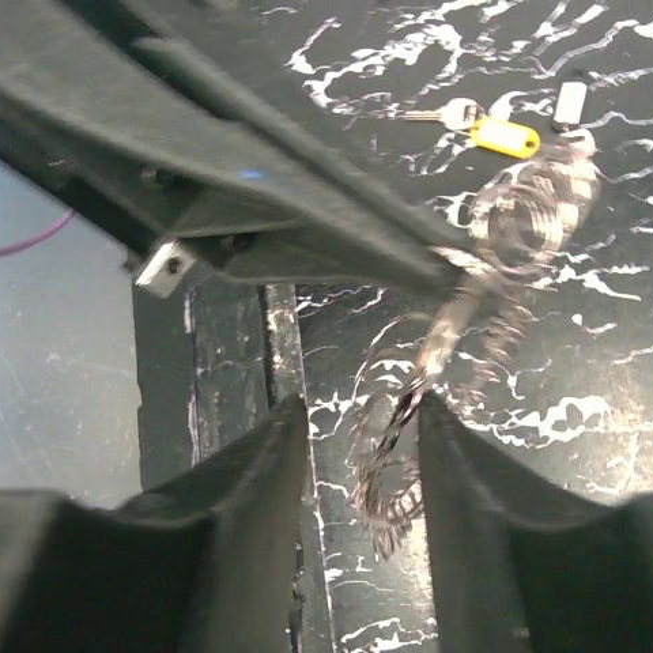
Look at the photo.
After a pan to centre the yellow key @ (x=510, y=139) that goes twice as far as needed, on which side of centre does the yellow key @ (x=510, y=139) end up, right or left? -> left
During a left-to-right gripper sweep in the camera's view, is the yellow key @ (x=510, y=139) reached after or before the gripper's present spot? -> after
